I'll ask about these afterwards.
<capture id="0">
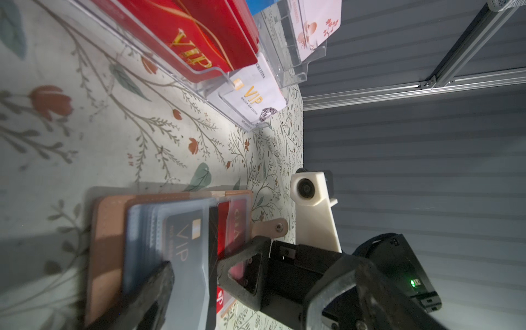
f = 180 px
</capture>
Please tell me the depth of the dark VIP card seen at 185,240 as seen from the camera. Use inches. around 4.5 inches
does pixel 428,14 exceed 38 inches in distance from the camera no
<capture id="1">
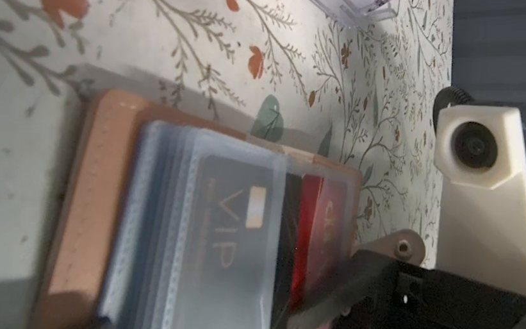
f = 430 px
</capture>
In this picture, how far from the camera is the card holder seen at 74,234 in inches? around 4.1 inches
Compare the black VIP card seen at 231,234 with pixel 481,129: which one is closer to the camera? the black VIP card seen at 231,234
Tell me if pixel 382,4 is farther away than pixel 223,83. yes
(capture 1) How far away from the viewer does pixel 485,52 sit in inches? around 26.8 inches
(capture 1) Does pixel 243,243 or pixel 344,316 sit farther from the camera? pixel 344,316
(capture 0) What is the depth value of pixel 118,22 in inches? around 3.5 inches
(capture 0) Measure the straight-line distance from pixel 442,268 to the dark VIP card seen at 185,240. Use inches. around 30.1 inches
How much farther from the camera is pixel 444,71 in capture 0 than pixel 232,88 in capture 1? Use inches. 16.1 inches
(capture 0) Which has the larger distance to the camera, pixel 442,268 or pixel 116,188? pixel 442,268
